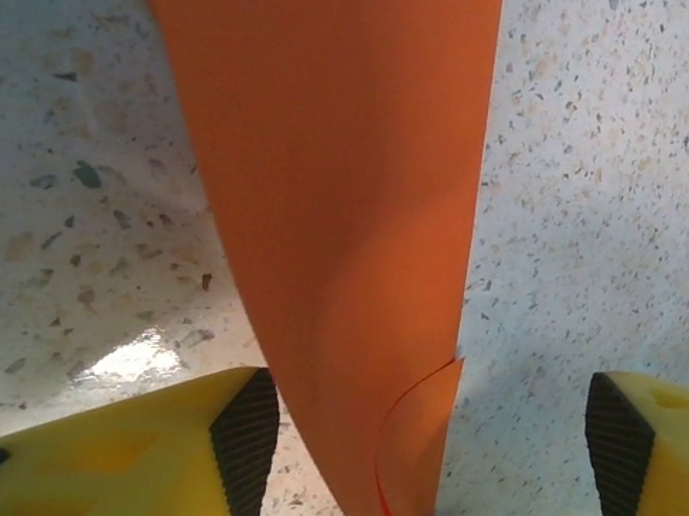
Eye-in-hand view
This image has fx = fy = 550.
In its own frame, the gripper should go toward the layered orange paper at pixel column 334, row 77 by 1 inch left and 2 inches up.
